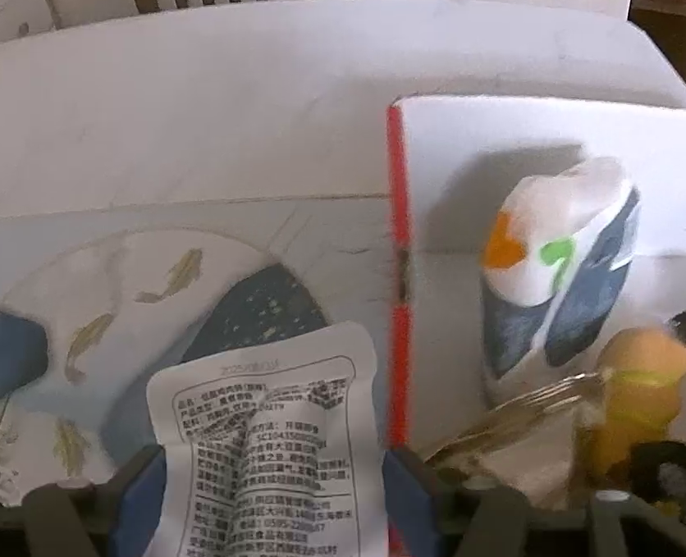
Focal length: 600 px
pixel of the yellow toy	[637, 387]
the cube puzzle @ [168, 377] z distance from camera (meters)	can't see any cube puzzle
